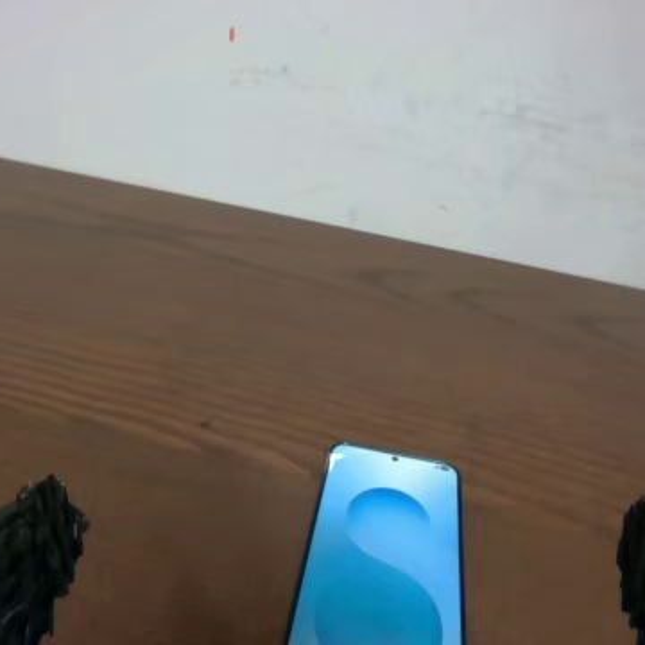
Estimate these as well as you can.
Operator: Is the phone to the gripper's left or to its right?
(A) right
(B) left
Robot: (A) right
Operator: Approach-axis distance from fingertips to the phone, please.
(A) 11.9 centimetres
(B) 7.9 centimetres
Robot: (A) 11.9 centimetres
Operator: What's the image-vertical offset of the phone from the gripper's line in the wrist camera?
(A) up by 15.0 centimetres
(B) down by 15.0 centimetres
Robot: (B) down by 15.0 centimetres
